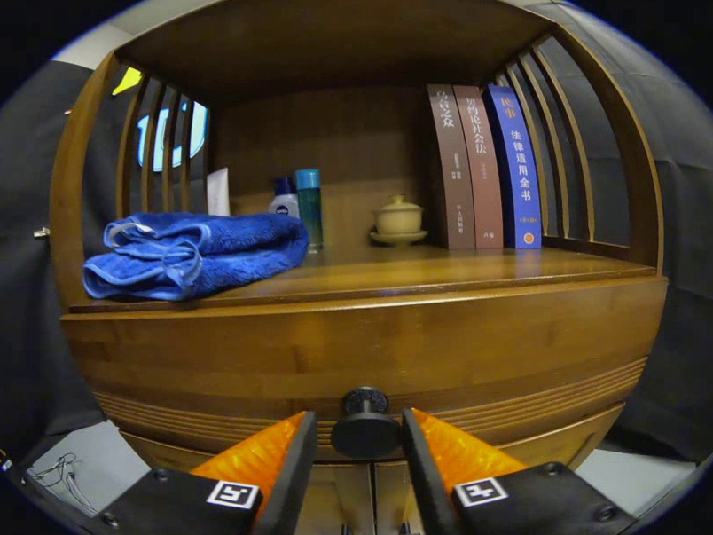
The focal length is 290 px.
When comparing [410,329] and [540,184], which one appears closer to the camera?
[410,329]

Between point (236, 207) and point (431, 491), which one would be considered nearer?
point (431, 491)

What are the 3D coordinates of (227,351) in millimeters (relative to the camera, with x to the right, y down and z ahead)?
(-69, 50, 138)

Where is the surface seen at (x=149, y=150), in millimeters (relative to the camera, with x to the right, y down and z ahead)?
(-282, -196, 293)

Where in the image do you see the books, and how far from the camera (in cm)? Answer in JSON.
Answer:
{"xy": [485, 169], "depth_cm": 31.6}

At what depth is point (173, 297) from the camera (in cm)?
15.9

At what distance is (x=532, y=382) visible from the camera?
5.41 inches

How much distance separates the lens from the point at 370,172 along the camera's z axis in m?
0.500

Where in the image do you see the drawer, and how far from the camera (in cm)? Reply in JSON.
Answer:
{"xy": [365, 357], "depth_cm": 14.2}

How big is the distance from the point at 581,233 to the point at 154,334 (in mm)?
415

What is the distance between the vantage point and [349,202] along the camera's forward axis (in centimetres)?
50.9

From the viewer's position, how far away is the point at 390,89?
0.471 metres

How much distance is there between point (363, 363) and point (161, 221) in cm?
27.2

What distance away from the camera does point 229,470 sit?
2.67 inches

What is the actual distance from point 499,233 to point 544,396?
0.243m

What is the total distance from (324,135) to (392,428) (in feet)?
1.752

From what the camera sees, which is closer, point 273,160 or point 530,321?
point 530,321

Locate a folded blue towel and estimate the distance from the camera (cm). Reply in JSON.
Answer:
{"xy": [194, 255], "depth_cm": 16.4}

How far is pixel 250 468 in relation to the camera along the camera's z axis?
0.071m

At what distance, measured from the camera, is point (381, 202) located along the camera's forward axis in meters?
0.508

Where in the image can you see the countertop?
[458, 272]
